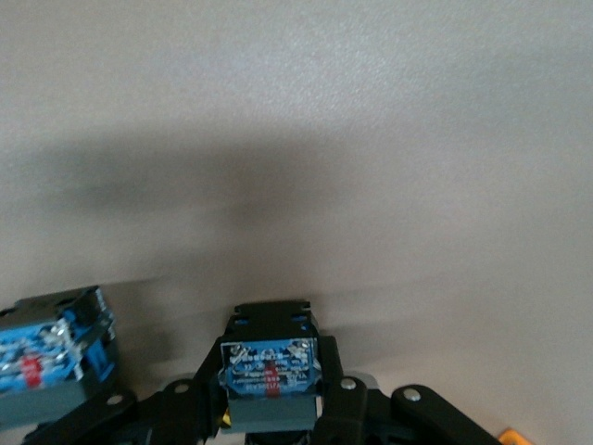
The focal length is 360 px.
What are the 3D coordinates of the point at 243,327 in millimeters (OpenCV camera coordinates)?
(-21, 40, 139)

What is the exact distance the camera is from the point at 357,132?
138mm

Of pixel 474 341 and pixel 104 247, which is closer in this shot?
pixel 104 247

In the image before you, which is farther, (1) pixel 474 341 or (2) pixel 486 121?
(1) pixel 474 341

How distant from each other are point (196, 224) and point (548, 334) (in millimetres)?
170

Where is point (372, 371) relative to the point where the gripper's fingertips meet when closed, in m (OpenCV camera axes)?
(0.045, 0.009, 0.003)

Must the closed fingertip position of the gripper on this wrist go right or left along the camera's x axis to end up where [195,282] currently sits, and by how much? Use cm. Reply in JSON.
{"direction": "left", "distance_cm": 3.2}

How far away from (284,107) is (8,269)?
0.413ft

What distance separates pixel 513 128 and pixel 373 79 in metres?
0.06

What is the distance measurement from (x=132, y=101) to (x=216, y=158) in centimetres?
3.5

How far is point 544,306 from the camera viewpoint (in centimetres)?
16.5

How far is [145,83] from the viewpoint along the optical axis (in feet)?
0.42

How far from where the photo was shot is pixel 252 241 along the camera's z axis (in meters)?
0.15

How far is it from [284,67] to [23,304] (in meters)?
0.14

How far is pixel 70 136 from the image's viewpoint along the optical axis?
130mm

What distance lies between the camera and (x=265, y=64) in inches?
5.08

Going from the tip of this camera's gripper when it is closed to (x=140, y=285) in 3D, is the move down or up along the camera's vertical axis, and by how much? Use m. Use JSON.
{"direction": "up", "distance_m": 0.035}

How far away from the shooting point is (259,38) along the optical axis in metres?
0.13

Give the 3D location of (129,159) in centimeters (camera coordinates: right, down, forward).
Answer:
(-6.4, -2.4, 13.4)

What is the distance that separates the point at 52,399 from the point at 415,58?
186 millimetres

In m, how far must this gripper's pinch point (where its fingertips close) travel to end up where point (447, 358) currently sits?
0.08

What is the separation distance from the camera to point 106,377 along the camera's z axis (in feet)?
0.49

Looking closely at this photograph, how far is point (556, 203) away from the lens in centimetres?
15.2

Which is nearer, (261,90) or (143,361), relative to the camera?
(261,90)

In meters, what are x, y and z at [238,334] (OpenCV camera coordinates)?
(-0.023, 0.041, 0.134)
